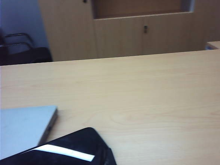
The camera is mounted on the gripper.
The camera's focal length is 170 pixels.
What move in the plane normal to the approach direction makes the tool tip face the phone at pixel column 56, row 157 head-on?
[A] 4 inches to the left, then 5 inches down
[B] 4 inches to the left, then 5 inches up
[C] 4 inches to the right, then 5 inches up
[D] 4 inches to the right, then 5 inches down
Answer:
A
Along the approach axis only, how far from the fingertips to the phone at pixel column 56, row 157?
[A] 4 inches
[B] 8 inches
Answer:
A
